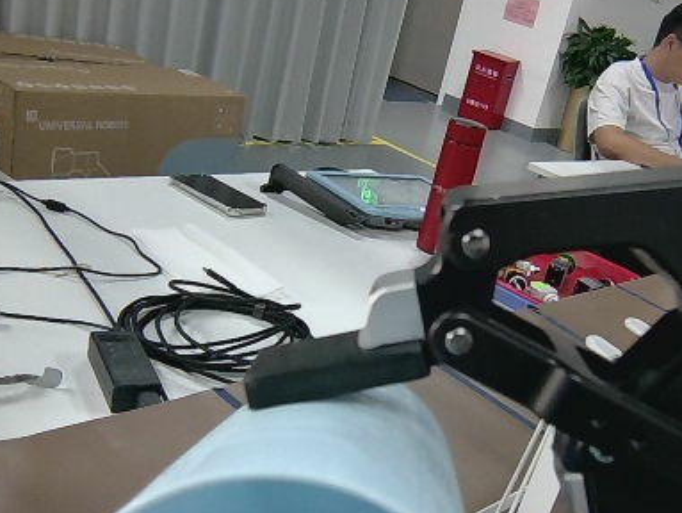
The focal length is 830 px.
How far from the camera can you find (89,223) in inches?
46.74

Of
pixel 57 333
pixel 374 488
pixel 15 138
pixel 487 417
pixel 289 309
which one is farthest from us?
pixel 15 138

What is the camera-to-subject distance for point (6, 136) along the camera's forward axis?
279.1 centimetres

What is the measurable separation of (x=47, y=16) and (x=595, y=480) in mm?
3752

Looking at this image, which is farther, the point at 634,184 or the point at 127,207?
the point at 127,207

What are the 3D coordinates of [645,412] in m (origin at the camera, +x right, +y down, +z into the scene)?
(0.059, 0.030, 0.156)

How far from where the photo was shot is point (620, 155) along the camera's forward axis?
8.833 feet

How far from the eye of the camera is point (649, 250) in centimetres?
15.7

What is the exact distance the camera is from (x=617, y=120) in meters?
2.780

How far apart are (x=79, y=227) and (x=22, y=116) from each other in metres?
1.759

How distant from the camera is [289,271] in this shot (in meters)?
1.178

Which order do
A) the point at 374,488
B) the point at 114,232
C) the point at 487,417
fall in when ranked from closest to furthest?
the point at 374,488, the point at 487,417, the point at 114,232

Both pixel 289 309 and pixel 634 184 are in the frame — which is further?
pixel 289 309

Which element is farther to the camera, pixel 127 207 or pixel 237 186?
pixel 237 186

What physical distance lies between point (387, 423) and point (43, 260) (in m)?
0.961

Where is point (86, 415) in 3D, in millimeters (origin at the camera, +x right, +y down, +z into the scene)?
(-232, 147, 774)

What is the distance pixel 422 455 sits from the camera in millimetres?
163

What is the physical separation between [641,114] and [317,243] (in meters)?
1.853

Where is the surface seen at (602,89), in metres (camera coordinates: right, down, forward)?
(0.902, -0.576, 2.817)

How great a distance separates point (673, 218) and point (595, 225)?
15 millimetres

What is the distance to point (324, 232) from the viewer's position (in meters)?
1.367

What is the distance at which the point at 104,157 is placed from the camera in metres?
3.024

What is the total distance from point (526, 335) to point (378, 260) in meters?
1.134
